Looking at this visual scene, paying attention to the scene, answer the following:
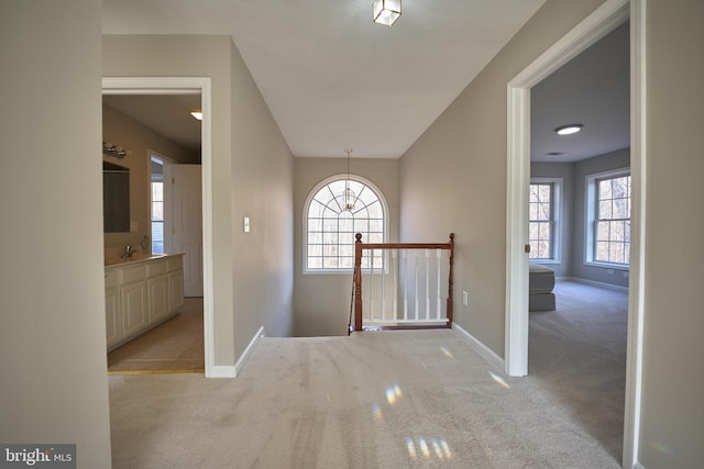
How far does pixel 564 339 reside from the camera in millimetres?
2910

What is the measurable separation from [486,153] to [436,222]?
4.61 feet

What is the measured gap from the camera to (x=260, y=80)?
276cm

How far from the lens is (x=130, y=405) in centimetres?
181

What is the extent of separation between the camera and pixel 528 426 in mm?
1609

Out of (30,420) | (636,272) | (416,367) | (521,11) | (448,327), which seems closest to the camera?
(30,420)

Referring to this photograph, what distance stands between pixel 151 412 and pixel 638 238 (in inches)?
105

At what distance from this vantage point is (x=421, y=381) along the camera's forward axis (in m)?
2.08

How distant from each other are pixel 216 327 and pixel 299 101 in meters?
2.43

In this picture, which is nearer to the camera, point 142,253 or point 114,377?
point 114,377

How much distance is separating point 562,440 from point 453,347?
3.91 feet

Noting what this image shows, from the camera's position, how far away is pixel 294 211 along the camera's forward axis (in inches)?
233

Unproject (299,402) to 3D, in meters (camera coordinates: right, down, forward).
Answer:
(-0.32, 1.05, 1.83)

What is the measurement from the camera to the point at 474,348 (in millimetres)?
2625

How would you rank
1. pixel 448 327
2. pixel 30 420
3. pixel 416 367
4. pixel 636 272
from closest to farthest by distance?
pixel 30 420
pixel 636 272
pixel 416 367
pixel 448 327

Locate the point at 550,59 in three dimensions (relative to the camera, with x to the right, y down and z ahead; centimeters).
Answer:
(120, -106, 178)

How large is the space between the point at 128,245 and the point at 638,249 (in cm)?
460

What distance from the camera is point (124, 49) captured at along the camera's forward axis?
2107mm

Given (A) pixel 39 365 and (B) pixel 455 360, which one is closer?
(A) pixel 39 365

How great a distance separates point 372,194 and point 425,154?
2.14 metres

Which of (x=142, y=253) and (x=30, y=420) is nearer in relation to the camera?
(x=30, y=420)

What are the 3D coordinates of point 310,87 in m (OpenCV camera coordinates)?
(-0.41, -1.45, 2.88)

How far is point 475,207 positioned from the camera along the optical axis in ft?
8.78
